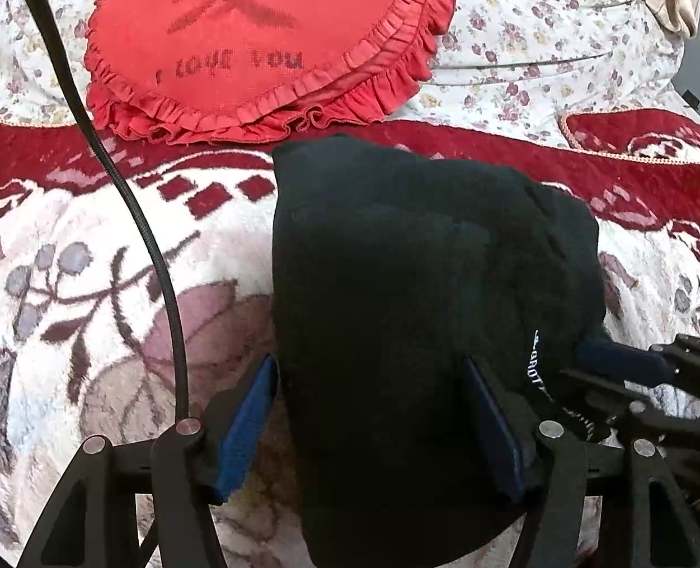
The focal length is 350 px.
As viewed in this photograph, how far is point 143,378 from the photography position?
5.64 inches

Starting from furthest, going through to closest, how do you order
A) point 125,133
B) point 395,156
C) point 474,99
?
point 474,99 > point 125,133 > point 395,156

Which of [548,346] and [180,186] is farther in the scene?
[180,186]

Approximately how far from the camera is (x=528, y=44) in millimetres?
380

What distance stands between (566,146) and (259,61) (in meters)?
0.405

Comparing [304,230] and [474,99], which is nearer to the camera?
[304,230]

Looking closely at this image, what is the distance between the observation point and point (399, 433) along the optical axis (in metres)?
0.110

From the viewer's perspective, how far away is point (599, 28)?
37.2 cm

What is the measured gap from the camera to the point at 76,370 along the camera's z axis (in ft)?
0.448

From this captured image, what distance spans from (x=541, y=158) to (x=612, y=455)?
1.089ft

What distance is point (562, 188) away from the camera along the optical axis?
10.57 inches

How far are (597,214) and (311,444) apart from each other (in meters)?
0.323

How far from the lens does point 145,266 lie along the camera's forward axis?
17.4cm

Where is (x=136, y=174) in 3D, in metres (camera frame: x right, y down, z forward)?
(-0.161, -0.081, 0.213)

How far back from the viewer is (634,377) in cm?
12.6

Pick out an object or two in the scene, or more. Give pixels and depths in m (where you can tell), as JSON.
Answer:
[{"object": "red-and-white floral blanket", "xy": [64, 304]}, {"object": "red heart-shaped frilled cushion", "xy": [266, 31], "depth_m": 0.232}, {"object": "black cable", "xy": [148, 249]}, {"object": "black pants", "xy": [405, 293], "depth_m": 0.125}]

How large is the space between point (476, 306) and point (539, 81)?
1.630 ft

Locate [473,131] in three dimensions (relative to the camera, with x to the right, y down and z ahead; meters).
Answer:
(0.127, -0.159, 0.318)
